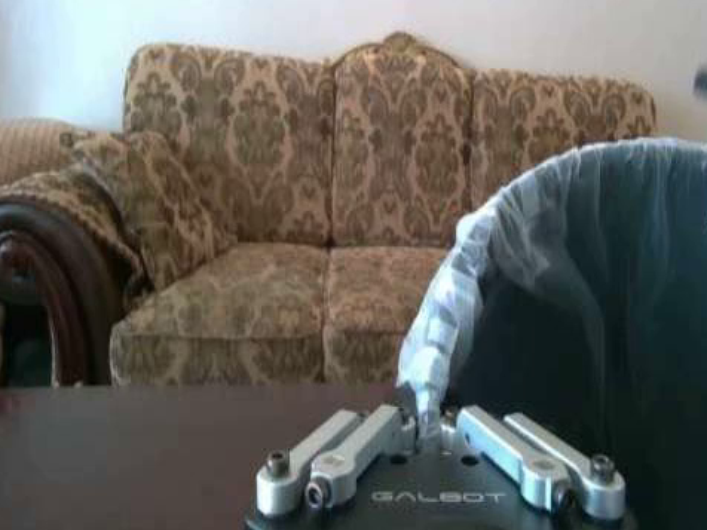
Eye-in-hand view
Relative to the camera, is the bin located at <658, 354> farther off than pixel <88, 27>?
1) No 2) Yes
1
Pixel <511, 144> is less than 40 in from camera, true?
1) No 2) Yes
1
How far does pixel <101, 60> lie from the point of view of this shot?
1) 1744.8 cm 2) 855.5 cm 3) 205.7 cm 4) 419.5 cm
3
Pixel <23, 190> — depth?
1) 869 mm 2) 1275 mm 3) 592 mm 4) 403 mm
2
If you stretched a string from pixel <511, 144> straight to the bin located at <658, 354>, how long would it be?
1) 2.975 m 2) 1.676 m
2
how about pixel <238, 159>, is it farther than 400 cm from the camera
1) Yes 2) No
2
